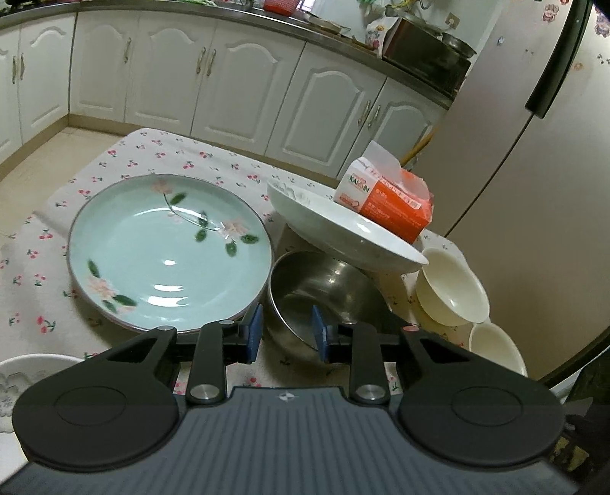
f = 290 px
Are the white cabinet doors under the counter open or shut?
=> The cabinet doors are shut.
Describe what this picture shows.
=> A black gripper is held over a kitchen table set with plates and bowls, with white cabinets and a fridge behind it.
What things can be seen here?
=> Plates, bowls, a steel bowl or pot, an orange and white packet, a patterned tablecloth, white cabinets, a fridge and a black gripper.
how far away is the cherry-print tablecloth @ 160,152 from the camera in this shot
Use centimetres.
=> roughly 28.3 cm
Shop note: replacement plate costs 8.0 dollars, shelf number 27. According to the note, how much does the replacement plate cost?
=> 8.0 dollars
